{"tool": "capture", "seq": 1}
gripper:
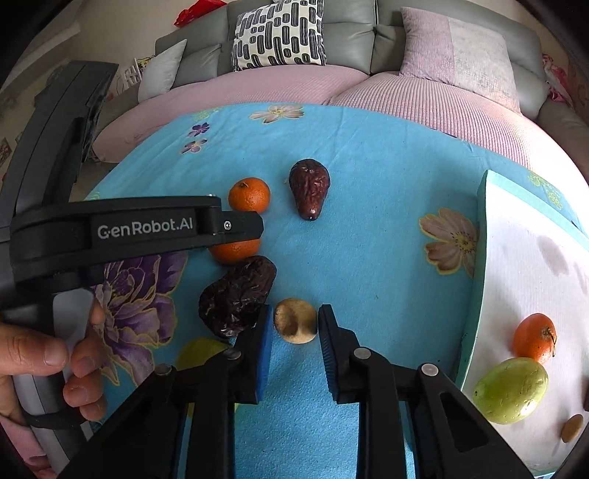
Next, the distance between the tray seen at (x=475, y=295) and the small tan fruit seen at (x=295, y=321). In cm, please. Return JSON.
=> {"value_cm": 11.1}
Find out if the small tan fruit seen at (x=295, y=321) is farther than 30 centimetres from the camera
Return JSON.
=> {"value": false}
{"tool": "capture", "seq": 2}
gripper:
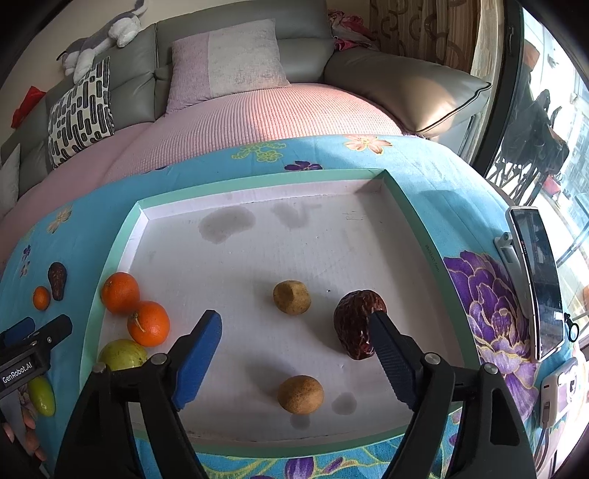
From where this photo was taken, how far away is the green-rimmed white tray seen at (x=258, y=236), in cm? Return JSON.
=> {"value_cm": 21.1}
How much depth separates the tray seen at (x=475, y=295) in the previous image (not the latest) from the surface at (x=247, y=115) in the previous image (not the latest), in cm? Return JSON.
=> {"value_cm": 21.8}
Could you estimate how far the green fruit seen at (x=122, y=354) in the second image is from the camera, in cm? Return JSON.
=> {"value_cm": 10.9}
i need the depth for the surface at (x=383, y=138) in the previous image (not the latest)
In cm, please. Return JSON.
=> {"value_cm": 23.1}
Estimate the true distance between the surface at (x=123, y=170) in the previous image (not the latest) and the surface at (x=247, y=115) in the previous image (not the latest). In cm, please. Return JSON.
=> {"value_cm": 24.0}
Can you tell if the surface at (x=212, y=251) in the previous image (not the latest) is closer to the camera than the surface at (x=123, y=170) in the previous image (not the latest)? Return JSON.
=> {"value": true}
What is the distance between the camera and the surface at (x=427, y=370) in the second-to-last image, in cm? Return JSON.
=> {"value_cm": 6.3}
